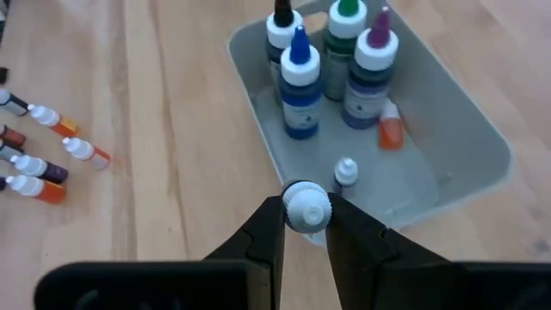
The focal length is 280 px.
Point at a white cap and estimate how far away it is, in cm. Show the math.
Position in the image: (306, 202)
Edges: (302, 182), (313, 232)
Size in the image = √((313 − 302)² + (232 − 182)²) = 51 px
True size ≈ 1.7 cm
Distance from the camera = focal length × true size / size in the image = 280 × 1.7 / 51 = 9.3 cm
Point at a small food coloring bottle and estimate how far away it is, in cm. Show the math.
Position in the image: (301, 82)
Edges: (279, 82), (322, 82)
Size in the image = 322 − 279 = 43 px
True size ≈ 3.2 cm
Distance from the camera = focal length × true size / size in the image = 280 × 3.2 / 43 = 20.8 cm
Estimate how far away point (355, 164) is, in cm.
22.1
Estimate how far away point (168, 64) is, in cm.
34.6
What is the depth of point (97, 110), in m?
0.328
